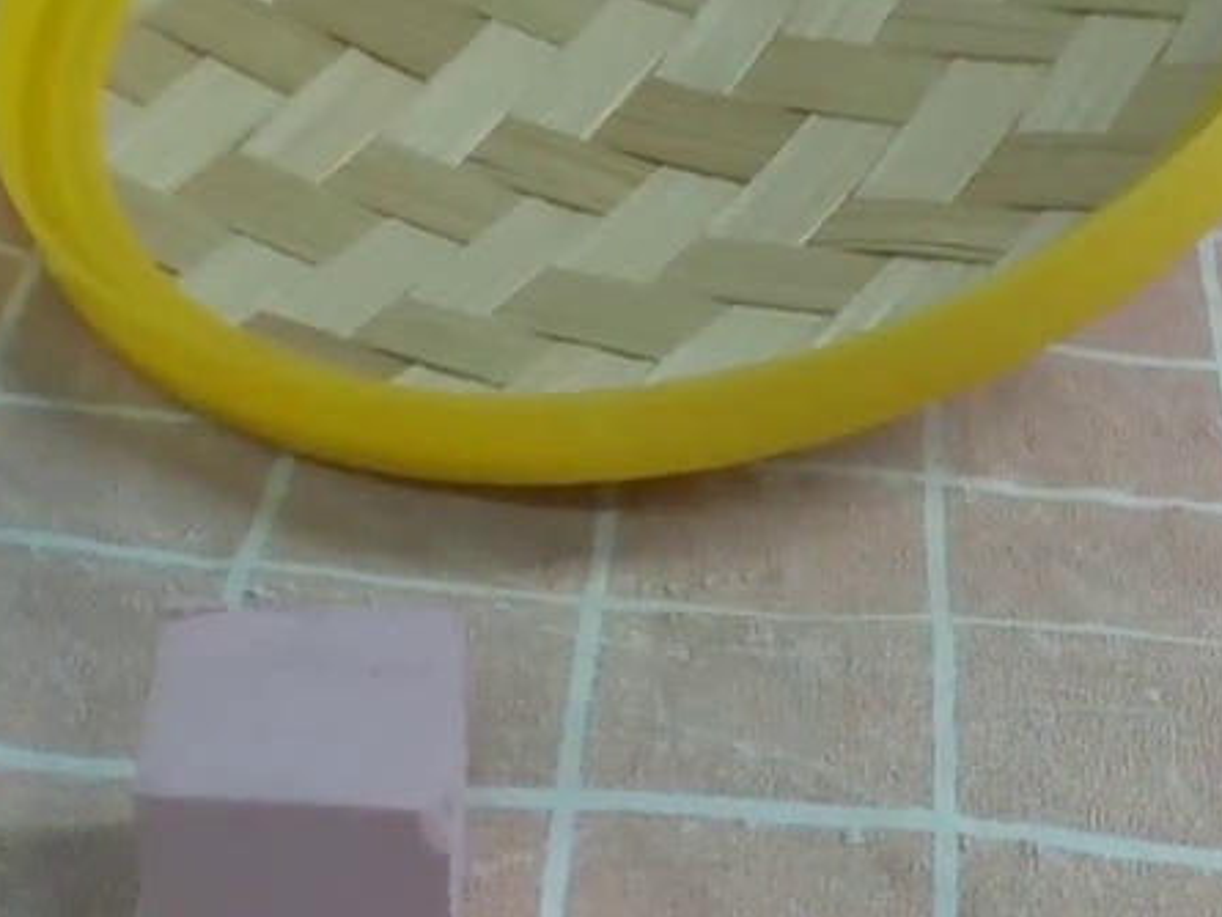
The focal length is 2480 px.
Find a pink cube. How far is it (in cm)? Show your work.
Location: (306, 720)
Endpoints: (135, 819), (462, 819)
Span in pixels = 462 − 135 = 327 px
Actual span ≈ 3.4 cm
Distance from the camera = focal length × actual span / span in pixels = 2480 × 3.4 / 327 = 25.8 cm
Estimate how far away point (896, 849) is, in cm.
31.3
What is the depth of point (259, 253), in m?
0.397
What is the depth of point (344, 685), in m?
0.277
